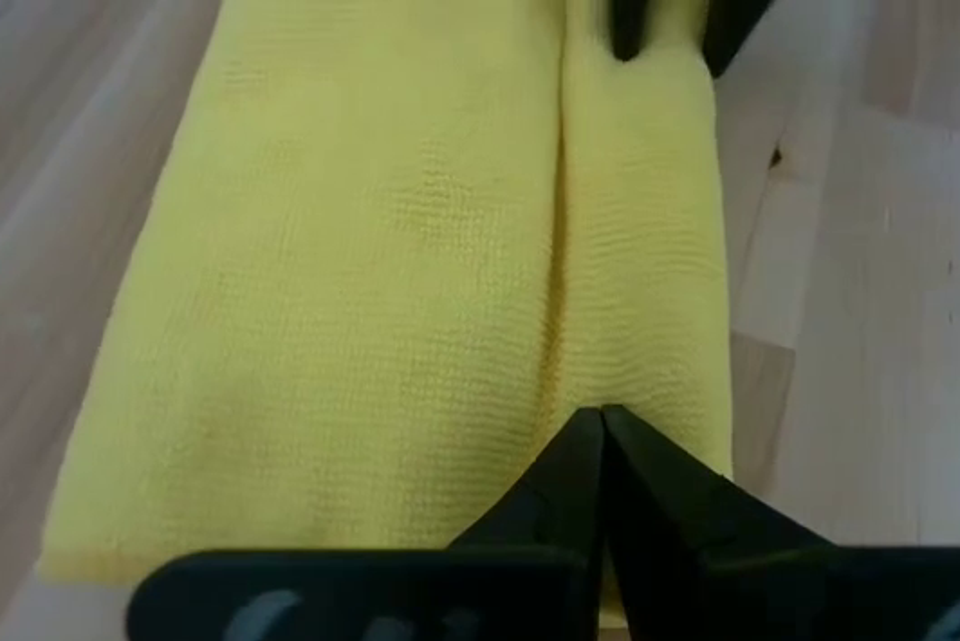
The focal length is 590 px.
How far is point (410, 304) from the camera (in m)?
0.114
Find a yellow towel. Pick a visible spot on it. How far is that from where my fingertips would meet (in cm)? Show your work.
Where the fingertips would meet: pixel (595, 433), depth ≈ 11.0 cm
Yellow towel: pixel (424, 273), depth ≈ 11.7 cm
Ahead = object depth − fingertip depth = 11.7 − 11.0 = 0.7 cm
Right of the fingertips ≈ -3.3 cm
Down from the fingertips ≈ -3.1 cm
Straight-line distance = √(ahead² + right² + down²) = √(0.7² + (-3.3)² + (-3.1)²) = 4.6 cm
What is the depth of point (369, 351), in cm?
11.1
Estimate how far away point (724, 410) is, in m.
0.109
